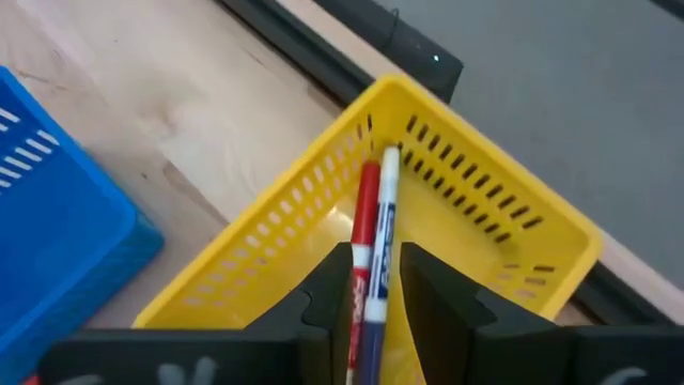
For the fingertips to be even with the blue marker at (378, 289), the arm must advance 4.7cm.
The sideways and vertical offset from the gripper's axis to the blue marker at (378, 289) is 0.7cm to the right and 4.8cm down.
